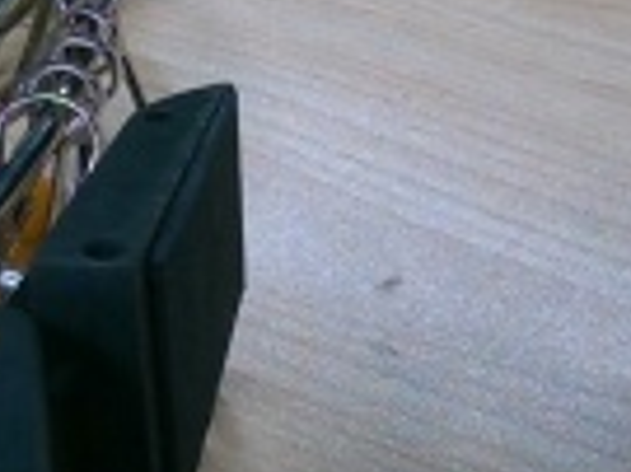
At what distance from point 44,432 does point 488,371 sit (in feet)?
0.244

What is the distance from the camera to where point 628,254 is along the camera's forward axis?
131mm

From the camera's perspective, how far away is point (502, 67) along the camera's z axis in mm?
151

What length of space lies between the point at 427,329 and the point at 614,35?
0.056 meters

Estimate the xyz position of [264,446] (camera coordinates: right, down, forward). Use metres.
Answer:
(-0.006, 0.025, 0.127)

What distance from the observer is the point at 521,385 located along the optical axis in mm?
125

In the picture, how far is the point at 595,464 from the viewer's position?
0.118 m

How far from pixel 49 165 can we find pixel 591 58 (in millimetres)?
79

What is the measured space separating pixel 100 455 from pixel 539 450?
0.061 metres

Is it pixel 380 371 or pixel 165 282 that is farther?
pixel 380 371

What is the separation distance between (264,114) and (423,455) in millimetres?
58

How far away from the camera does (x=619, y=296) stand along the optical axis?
128 millimetres

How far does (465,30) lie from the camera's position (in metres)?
0.156

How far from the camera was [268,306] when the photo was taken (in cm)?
13.6

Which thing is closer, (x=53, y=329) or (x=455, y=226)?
(x=53, y=329)

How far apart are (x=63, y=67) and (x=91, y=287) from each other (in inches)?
2.46

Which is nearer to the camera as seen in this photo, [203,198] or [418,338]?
[203,198]

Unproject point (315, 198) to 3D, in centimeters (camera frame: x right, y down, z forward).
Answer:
(0.0, -0.5, 14.4)

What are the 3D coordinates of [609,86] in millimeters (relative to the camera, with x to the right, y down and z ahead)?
(43, -22, 146)

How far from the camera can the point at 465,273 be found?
134mm

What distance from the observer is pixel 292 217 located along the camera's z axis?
0.143 m
